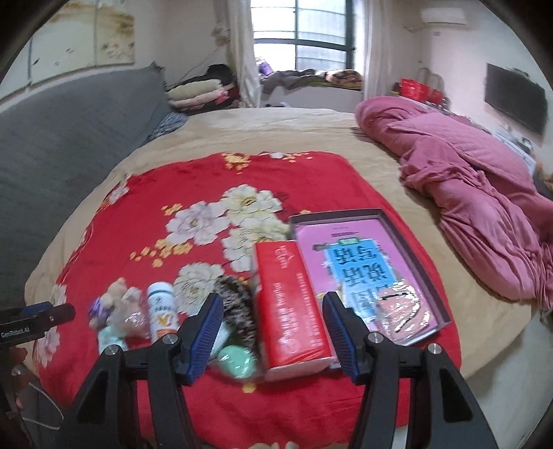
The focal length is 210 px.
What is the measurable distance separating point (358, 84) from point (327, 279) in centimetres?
316.1

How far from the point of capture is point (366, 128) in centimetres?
91.8

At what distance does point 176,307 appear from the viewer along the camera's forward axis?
30.5 cm

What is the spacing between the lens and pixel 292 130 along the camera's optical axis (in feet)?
3.344

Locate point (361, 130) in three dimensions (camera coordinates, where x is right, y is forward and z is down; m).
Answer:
(0.534, 1.091, -0.682)

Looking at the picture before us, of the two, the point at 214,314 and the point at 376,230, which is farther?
the point at 376,230

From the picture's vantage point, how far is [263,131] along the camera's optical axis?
101.9 cm

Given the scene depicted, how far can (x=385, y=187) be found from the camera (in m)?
0.612

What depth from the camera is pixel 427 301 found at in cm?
30.4

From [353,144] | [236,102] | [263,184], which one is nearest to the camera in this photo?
[263,184]

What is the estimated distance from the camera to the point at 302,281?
0.864 feet

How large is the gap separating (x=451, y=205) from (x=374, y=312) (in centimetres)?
38.0

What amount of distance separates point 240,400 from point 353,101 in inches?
131.68

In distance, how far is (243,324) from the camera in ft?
0.797

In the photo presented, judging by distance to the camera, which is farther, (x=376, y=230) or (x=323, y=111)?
(x=323, y=111)

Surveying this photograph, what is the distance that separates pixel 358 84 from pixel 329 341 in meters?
3.291

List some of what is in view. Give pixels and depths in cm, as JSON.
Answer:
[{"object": "red box", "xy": [294, 304], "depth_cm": 23.8}, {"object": "tray", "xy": [357, 265], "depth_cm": 37.6}]

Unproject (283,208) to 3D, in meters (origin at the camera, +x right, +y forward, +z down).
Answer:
(0.021, 0.508, -0.080)
